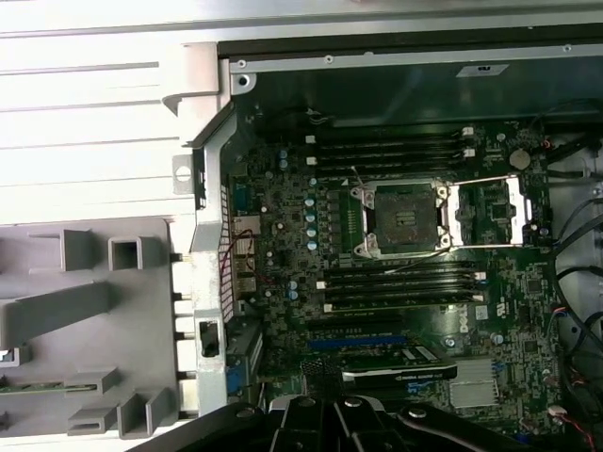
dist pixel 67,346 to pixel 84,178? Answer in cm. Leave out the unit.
16.9
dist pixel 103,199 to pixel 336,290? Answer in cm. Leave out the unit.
25.3
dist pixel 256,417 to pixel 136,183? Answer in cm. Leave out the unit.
33.7
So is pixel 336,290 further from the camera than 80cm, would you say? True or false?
False.
